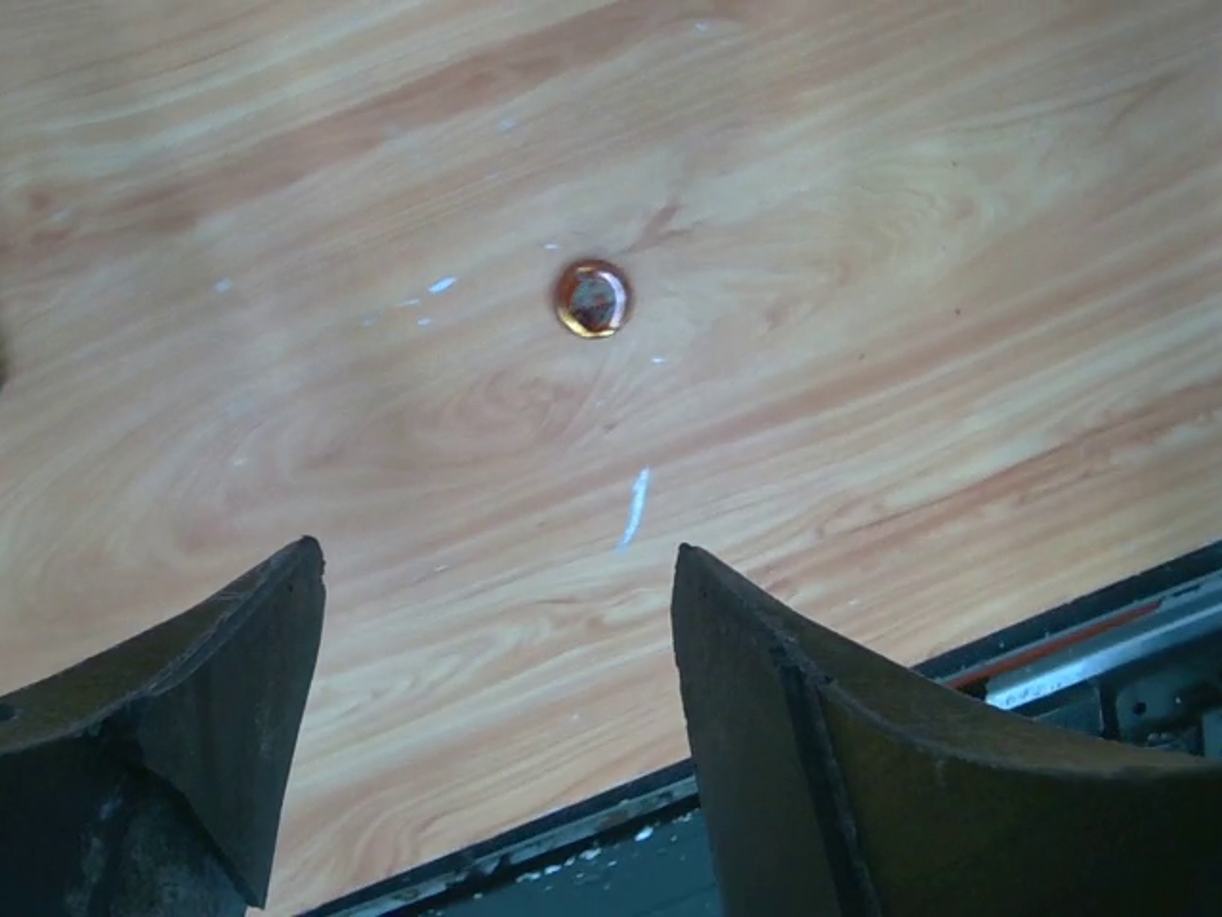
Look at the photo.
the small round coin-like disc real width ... 25 millimetres.
